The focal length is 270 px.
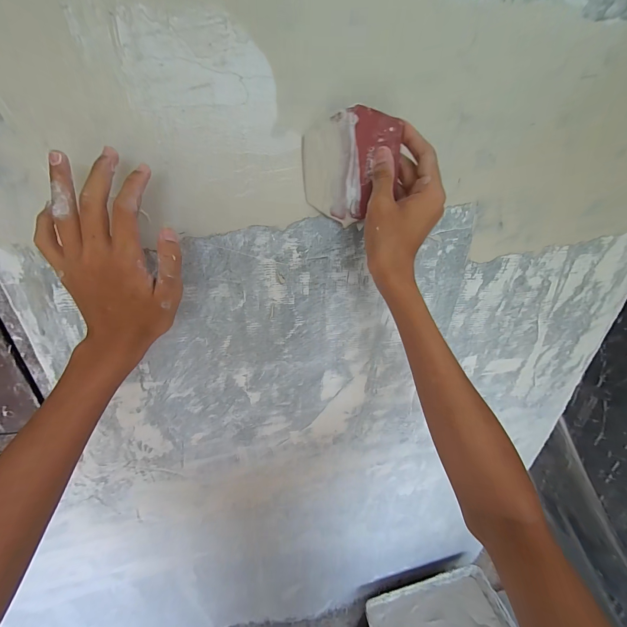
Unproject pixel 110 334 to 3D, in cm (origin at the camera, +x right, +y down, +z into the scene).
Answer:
(-16.8, 1.7, 22.7)

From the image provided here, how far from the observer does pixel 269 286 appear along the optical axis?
0.33 metres

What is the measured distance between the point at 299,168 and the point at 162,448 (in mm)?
421

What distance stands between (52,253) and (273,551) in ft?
2.26

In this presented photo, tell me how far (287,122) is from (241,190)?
78 mm

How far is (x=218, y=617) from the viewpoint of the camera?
68.3 centimetres

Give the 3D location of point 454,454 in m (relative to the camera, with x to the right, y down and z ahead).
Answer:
(0.131, 0.131, 0.255)

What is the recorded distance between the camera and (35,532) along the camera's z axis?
0.618 ft

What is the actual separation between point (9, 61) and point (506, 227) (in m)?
0.52

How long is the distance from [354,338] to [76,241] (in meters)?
0.32

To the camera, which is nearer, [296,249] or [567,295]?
[296,249]

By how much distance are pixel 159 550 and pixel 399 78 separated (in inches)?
31.63

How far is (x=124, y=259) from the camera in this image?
218 mm

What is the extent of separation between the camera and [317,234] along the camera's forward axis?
12.52 inches

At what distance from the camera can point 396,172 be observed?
0.888 feet

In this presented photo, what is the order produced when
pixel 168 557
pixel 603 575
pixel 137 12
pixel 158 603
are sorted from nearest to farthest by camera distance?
pixel 137 12, pixel 168 557, pixel 158 603, pixel 603 575

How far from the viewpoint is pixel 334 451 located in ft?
1.59

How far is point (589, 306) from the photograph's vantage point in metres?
0.47

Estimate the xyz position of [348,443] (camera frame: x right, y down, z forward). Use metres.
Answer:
(0.063, 0.230, 0.486)

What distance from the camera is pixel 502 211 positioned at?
35.8 centimetres

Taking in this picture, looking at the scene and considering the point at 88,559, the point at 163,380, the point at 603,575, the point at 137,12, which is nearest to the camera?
the point at 137,12

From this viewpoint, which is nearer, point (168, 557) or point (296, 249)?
point (296, 249)
